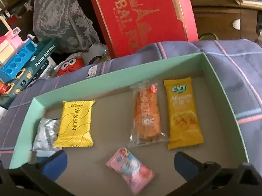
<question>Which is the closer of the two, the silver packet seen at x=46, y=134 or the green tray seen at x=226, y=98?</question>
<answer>Of the silver packet seen at x=46, y=134 and the green tray seen at x=226, y=98, the one in front from the camera's view is the green tray.</answer>
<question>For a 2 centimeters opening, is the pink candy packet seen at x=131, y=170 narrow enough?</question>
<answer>no</answer>
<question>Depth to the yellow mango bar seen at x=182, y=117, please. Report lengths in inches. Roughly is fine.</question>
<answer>The depth of the yellow mango bar seen at x=182, y=117 is 9 inches.</answer>
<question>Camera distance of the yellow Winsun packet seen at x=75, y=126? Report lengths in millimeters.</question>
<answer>The camera sees the yellow Winsun packet seen at x=75, y=126 at a depth of 294 millimeters.</answer>
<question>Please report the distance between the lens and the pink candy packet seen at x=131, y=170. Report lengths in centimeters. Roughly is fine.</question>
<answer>The pink candy packet seen at x=131, y=170 lies at roughly 22 centimeters from the camera.</answer>
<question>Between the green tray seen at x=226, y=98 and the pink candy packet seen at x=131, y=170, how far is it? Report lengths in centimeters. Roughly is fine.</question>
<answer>distance from the pink candy packet seen at x=131, y=170 to the green tray seen at x=226, y=98 is roughly 16 centimeters</answer>
